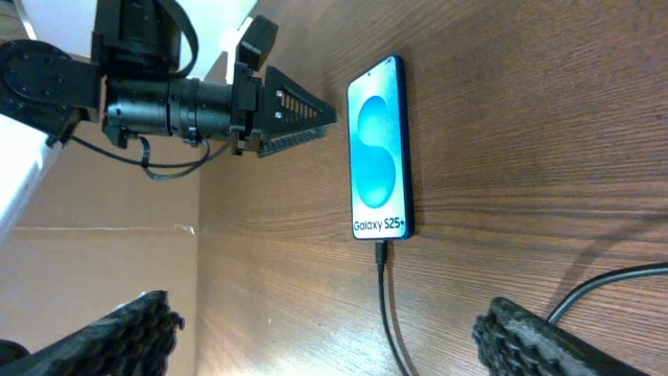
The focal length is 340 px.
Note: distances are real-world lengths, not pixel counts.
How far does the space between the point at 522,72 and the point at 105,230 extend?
2.869ft

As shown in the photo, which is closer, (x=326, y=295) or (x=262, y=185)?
(x=326, y=295)

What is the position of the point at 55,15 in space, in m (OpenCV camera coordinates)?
(-0.554, -0.345, 0.676)

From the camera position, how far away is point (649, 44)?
0.159m

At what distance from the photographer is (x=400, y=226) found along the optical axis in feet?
0.901

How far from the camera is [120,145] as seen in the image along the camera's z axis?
0.303 metres

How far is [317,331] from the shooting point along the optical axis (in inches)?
15.08

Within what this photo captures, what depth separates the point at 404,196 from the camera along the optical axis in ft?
0.897

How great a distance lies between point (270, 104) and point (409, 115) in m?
0.129

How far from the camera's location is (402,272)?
0.926 feet

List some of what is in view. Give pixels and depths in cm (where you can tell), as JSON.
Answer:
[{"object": "phone", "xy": [377, 146], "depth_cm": 30.2}, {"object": "cable", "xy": [383, 304]}]

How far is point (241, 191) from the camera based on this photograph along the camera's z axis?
2.063 feet

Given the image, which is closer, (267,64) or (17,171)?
(17,171)

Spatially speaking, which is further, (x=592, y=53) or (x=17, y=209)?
(x=17, y=209)

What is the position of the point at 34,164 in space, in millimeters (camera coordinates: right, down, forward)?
(-219, -16, 248)

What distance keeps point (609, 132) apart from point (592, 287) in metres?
0.080

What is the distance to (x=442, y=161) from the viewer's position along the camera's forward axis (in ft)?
0.838

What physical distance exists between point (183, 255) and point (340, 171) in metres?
0.649
